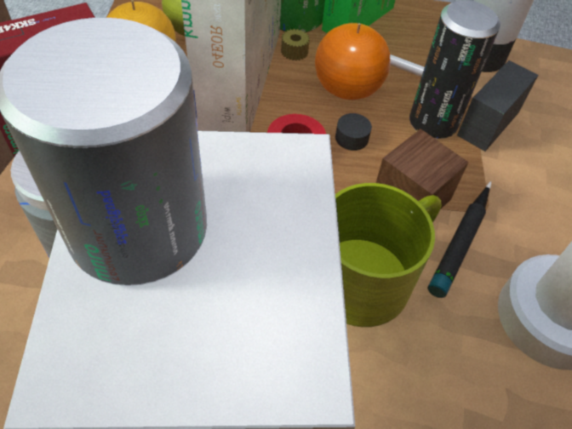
closest to cam between the can located at (111,145) and the block located at (496,105)?
A. the can
B. the block
A. the can
I'm checking: point (543,293) further than 0.21 metres from the camera?
A. No
B. Yes
B. Yes
Pick the farther one: the cube located at (423,168) or point (124,208).
A. point (124,208)
B. the cube located at (423,168)
B. the cube located at (423,168)
At what distance from the camera does the marker located at (459,246) appear?
A. 0.487 metres
B. 1.251 metres
C. 0.781 metres
A. 0.487 metres
camera distance: point (141,82) less than point (362,49)?
A. Yes
B. No
A. Yes
